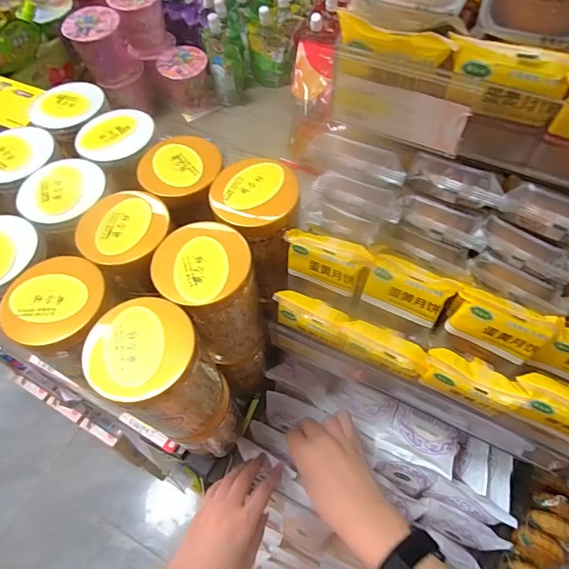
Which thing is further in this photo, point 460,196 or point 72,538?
point 72,538

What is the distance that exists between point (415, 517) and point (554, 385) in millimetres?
248

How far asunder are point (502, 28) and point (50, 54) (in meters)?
0.733

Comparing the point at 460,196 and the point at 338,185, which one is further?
the point at 338,185

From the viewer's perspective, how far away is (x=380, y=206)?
344 mm

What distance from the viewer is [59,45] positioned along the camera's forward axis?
70.5 centimetres

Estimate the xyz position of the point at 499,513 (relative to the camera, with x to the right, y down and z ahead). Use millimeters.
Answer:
(229, 244, 442)

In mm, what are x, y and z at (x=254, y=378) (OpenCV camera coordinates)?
(-39, 123, 538)

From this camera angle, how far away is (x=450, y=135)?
0.286 meters

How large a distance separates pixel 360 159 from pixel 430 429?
30.7 cm

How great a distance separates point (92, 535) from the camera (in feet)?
4.201

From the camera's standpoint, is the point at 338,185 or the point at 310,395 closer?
the point at 338,185

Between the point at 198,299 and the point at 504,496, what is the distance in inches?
15.68

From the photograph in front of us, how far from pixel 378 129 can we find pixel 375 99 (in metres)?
0.026

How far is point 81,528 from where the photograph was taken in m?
1.279

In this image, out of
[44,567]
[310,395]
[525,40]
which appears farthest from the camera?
[44,567]

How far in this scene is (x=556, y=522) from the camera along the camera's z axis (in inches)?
17.78

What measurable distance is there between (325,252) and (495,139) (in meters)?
0.150

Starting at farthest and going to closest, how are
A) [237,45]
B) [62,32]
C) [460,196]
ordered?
[237,45] → [62,32] → [460,196]

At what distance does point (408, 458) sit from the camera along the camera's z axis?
18.44 inches

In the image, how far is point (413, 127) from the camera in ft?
0.987

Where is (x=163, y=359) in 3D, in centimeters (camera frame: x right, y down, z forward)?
(-8.9, 5.5, 30.4)

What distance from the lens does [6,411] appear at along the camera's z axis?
5.015 ft
